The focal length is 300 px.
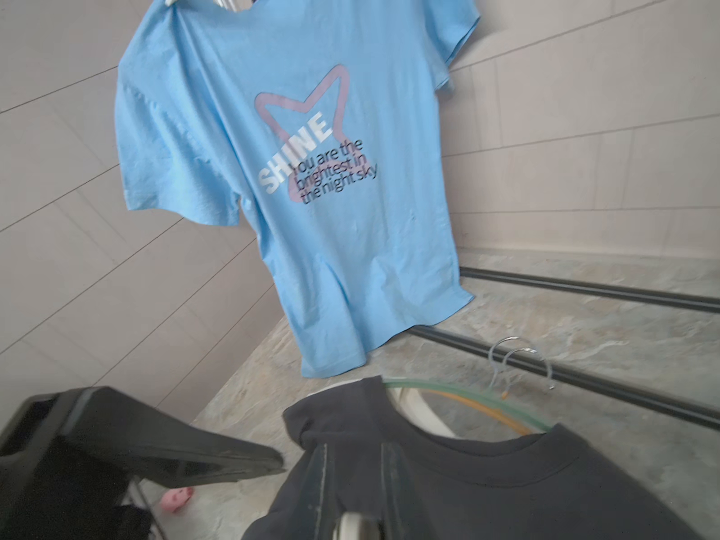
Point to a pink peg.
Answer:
(175,498)

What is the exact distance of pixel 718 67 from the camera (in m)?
0.362

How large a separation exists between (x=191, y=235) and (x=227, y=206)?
0.796 feet

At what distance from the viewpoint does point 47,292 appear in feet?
1.675

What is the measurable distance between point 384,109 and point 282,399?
1.670ft

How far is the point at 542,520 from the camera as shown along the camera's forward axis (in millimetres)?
221

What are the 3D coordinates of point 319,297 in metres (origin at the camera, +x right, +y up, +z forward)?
(-0.078, -0.050, 0.573)

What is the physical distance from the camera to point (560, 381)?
1.341ft

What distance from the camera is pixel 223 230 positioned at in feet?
2.316

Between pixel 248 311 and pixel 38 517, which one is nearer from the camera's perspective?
pixel 38 517

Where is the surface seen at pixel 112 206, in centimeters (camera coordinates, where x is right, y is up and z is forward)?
(-45.7, 10.9, 56.2)

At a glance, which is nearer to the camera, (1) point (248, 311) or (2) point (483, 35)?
(2) point (483, 35)

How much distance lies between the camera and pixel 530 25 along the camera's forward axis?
1.393 ft

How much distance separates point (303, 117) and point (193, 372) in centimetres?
58.0

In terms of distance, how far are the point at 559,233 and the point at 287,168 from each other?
49.7cm

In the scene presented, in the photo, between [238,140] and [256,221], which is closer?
[238,140]

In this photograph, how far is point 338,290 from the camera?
567 mm

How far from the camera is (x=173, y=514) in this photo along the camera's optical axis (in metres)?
0.487
